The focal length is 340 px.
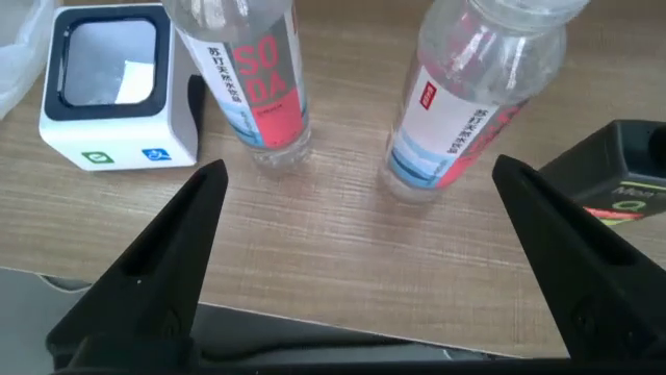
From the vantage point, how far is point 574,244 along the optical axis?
81 mm

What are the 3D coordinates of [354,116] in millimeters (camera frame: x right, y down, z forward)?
(21, -63, 307)

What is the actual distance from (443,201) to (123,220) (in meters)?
0.26

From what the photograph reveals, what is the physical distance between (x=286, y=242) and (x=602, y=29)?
0.38 metres

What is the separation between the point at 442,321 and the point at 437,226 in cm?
7.2

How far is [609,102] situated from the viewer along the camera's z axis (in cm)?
31.6

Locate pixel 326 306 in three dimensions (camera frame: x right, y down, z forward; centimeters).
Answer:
(-0.4, 9.0, 25.2)

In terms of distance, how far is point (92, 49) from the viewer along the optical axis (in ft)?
0.83

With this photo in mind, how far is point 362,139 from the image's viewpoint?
0.30 m

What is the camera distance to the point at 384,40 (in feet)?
1.10

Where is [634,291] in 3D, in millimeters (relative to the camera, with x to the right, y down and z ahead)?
(62, 22, 68)

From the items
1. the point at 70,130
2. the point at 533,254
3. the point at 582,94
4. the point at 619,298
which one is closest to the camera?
the point at 619,298

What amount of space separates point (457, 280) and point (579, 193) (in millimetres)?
103

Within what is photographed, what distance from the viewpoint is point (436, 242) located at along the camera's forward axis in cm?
27.1

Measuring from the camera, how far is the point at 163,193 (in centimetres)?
27.9

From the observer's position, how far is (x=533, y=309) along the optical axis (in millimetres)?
254

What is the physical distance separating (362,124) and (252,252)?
0.476ft

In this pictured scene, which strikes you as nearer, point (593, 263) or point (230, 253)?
point (593, 263)

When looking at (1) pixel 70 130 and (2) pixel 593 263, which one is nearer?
(2) pixel 593 263

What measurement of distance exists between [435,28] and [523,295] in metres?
0.21

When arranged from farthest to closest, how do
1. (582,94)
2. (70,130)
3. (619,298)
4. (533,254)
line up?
(582,94) → (70,130) → (533,254) → (619,298)

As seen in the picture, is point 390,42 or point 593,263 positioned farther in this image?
point 390,42

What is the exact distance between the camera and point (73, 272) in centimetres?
25.7
